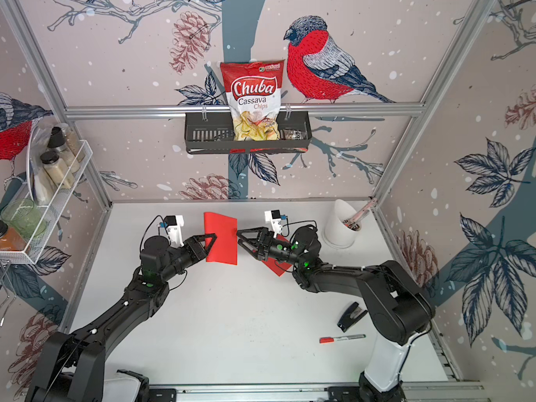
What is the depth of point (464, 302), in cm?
83.1
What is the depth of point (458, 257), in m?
0.845
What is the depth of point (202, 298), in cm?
94.2
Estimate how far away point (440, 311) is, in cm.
92.0
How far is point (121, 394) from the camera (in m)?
0.585
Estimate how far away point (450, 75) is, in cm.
85.1
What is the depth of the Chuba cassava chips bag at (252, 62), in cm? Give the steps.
Real span ~ 17.9 cm
Opposite edges: (221, 62), (284, 61)
Apparent span = sqrt((284 - 221)**2 + (62 - 61)**2) = 63 px
Focal length ~ 280 px
Distance = focal length * real span / apparent span = 280 * 17.9 / 63 = 79.6 cm
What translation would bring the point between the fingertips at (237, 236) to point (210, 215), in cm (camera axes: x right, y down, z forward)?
-8.0, -6.2, -0.3
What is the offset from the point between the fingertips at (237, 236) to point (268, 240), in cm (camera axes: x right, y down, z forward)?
8.2, 0.7, -6.3
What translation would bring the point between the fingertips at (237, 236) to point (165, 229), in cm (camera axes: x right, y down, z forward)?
-19.2, -2.4, -9.1
